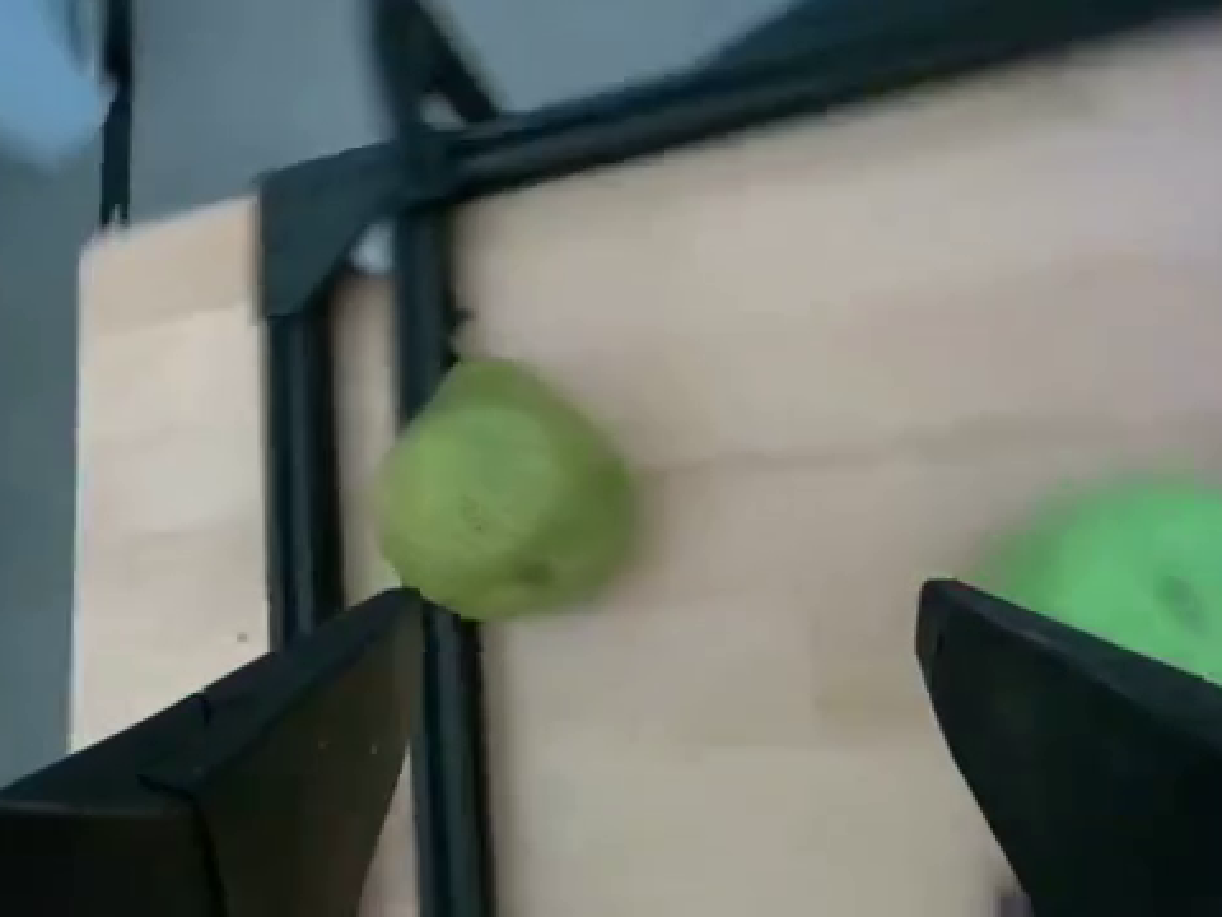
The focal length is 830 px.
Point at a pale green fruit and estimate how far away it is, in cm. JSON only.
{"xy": [507, 485], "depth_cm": 22.9}
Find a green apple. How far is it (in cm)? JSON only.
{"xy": [1169, 564], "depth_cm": 18.3}
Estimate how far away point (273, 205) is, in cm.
34.2
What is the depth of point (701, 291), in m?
0.29
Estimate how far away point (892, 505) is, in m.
0.27
